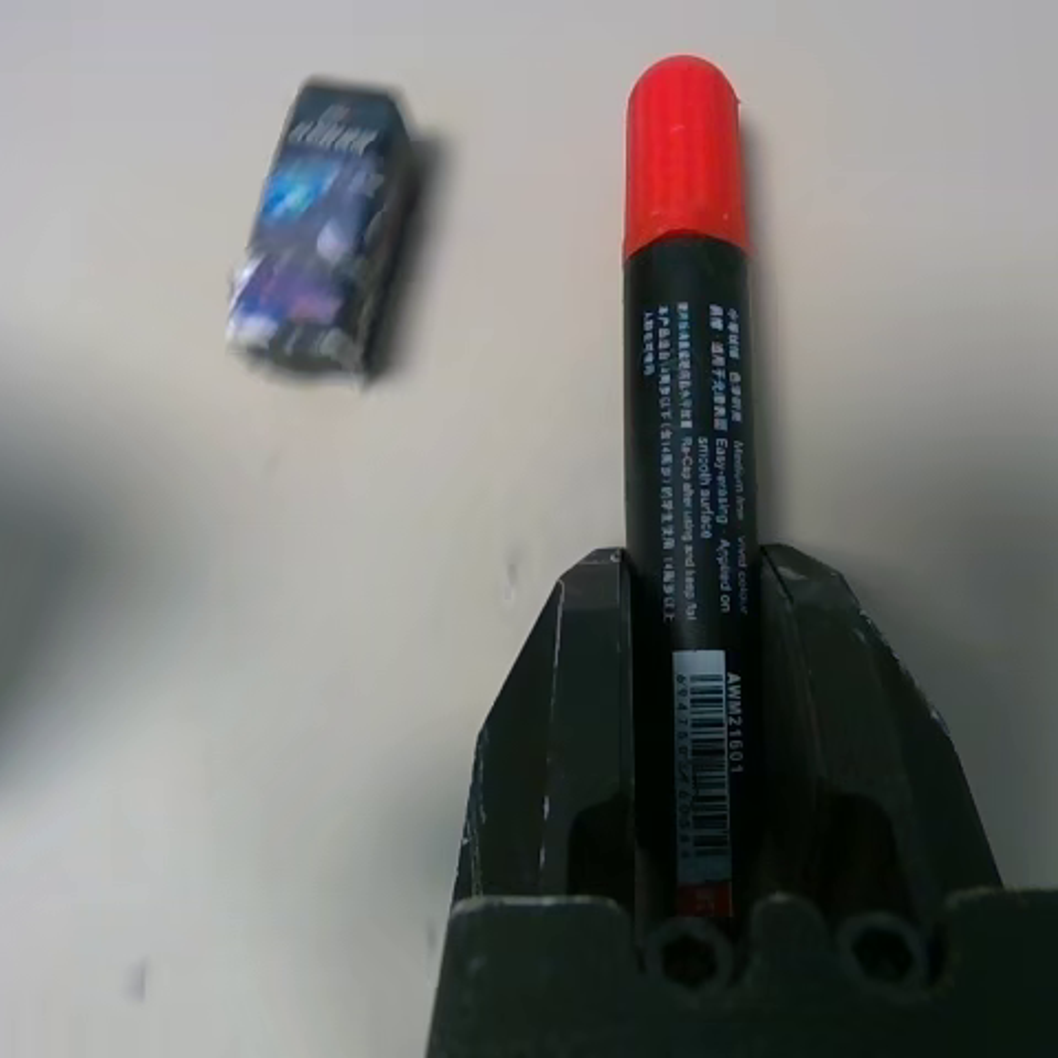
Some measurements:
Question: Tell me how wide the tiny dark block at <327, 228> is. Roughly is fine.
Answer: roughly 2 cm

